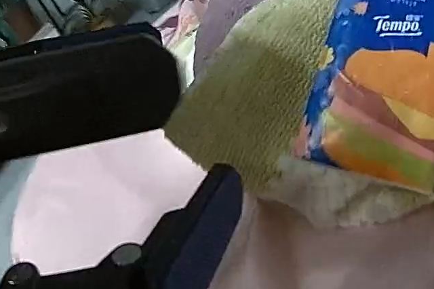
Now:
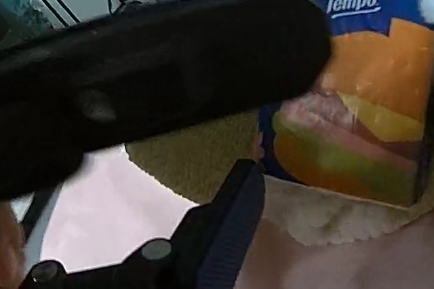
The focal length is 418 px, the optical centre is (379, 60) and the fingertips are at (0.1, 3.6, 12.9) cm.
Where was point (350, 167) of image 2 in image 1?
[386, 156]
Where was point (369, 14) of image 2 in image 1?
[412, 37]
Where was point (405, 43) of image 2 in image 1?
out of view
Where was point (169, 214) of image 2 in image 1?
[169, 199]
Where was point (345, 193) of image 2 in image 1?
[379, 178]
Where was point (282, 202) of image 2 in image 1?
[304, 187]
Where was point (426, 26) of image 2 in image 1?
out of view
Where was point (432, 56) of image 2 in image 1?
out of view
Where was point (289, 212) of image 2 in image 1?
[309, 196]
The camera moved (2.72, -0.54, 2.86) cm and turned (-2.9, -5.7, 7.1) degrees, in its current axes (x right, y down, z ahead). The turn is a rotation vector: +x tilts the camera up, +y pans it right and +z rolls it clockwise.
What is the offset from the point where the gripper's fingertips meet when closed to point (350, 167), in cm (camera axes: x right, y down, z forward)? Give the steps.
In image 1: (386, 156)
Lens distortion: small
Without the rotation = (386, 156) rotated by (2.9, 5.7, -7.1) degrees = (438, 131)
Shift in x = 438 - 350 = 88 px
Pixels from centre = 438 - 379 = 59 px
Depth = (focal length * move right - pixels from centre * move ahead) / shift = (418 * 2.72 - 59 * 2.86) / 88 = (1136.96 - 168.74) / 88 = 968.22 / 88 = 11.0 cm
Right of the camera = (x - centre x) * depth / focal length = (350 - 379) * 11.0 / 418 = -0.8 cm
Down from the camera = (y - centre y) * depth / focal length = (167 - 60) * 11.0 / 418 = 2.8 cm
From the fingertips = (right, down, depth) - fingertips = (-0.8, 2.8, 11.0) - (0.1, 3.6, 12.9) = (-0.9, -0.8, -1.9) cm
Between the fingers? maybe
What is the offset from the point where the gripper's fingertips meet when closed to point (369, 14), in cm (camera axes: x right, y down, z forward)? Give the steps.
In image 1: (412, 37)
Lens distortion: small
Without the rotation = (412, 37) rotated by (2.9, 5.7, -7.1) degrees = (450, 9)
Shift in x = 450 - 369 = 81 px
Pixels from centre = 450 - 379 = 71 px
Depth = (focal length * move right - pixels from centre * move ahead) / shift = (418 * 2.72 - 71 * 2.86) / 81 = (1136.96 - 203.06) / 81 = 933.9 / 81 = 11.5 cm
Right of the camera = (x - centre x) * depth / focal length = (369 - 379) * 11.5 / 418 = -0.3 cm
Down from the camera = (y - centre y) * depth / focal length = (14 - 60) * 11.5 / 418 = -1.3 cm
From the fingertips = (right, down, depth) - fingertips = (-0.3, -1.3, 11.5) - (0.1, 3.6, 12.9) = (-0.4, -4.9, -1.4) cm
Between the fingers? no
